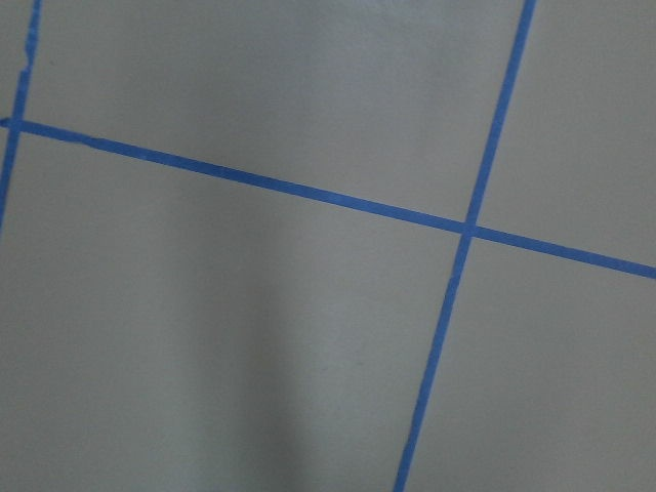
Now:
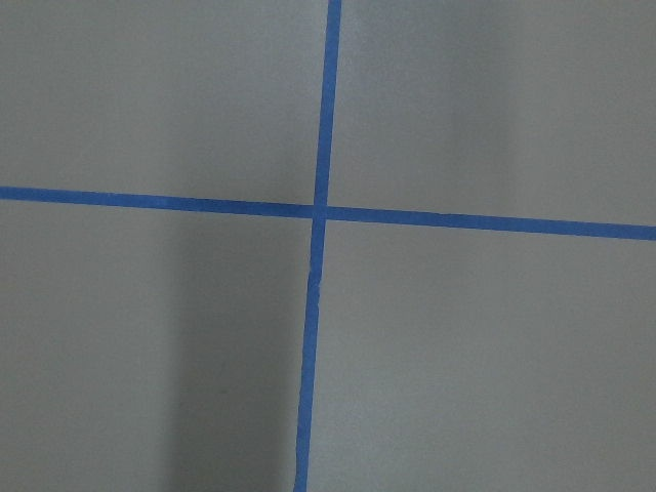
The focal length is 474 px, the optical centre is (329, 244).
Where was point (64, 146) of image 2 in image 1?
[220, 126]
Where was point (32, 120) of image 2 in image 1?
[193, 97]
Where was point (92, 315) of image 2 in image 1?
[228, 282]
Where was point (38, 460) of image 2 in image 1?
[162, 399]
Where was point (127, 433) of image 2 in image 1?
[245, 386]
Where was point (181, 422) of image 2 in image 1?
[294, 384]
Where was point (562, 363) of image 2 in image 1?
[620, 379]
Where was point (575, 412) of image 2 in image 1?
[622, 420]
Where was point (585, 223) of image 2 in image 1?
out of view
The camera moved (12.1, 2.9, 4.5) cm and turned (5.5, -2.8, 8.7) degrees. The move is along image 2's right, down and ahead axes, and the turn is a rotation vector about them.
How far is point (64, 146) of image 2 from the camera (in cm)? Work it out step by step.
Match in image 1: (220, 126)
Lens distortion: small
With the camera's turn undone = (220, 126) rotated by (-5.5, 2.8, -8.7) degrees = (233, 190)
Parallax in x = 233 − 64 = 169 px
Pixels from centre = 233 − 329 = -96 px
Depth = (focal length × move right − pixels from centre × move ahead) ÷ parallax = (474 × 12.1 − (-96) × 4.5) ÷ 169 = (5735.4 − (-432)) ÷ 169 = 6167.4 ÷ 169 = 36.5 cm
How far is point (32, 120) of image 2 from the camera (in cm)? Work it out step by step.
Match in image 1: (193, 97)
Lens distortion: small
With the camera's turn undone = (193, 97) rotated by (-5.5, 2.8, -8.7) degrees = (204, 167)
Parallax in x = 204 − 32 = 172 px
Pixels from centre = 204 − 329 = -125 px
Depth = (focal length × move right − pixels from centre × move ahead) ÷ parallax = (474 × 12.1 − (-125) × 4.5) ÷ 172 = (5735.4 − (-562.5)) ÷ 172 = 6297.9 ÷ 172 = 36.6 cm
